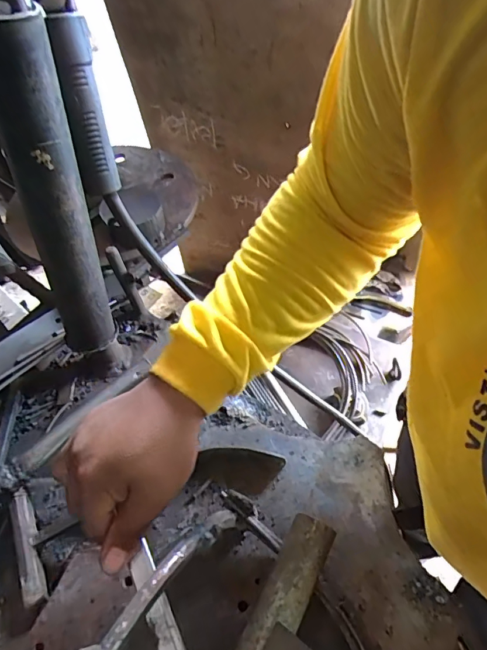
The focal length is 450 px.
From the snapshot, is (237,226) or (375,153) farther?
(237,226)

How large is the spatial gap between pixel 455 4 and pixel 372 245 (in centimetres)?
19.8

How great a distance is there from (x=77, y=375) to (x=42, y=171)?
25.9 centimetres

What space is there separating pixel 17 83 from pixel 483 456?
1.227 feet

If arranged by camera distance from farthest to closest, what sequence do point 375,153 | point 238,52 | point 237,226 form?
point 237,226
point 238,52
point 375,153

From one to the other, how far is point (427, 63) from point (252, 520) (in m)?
0.327

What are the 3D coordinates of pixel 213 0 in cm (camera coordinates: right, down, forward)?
(-5.3, -56.1, 78.8)

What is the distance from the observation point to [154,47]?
2.836 feet

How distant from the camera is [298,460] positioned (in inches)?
16.28

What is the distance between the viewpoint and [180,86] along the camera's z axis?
0.954 metres

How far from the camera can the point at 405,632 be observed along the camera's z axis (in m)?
0.336

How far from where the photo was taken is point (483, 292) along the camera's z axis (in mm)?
241

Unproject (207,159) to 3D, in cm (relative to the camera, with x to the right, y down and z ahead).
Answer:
(-9.2, -41.9, 114.7)

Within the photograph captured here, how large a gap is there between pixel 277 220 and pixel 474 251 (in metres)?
0.149

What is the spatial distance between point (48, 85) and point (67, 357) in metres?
0.317

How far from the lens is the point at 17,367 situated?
47.3 cm

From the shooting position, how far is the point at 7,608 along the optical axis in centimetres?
38.5

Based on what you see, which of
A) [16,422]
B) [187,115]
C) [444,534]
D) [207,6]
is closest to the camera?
[444,534]

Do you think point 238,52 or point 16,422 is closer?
point 16,422

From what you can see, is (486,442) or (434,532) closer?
(486,442)

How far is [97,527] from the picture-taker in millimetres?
305

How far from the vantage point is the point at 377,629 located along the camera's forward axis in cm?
33.6

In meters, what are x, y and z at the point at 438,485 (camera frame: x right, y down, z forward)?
(0.146, 0.120, 0.341)
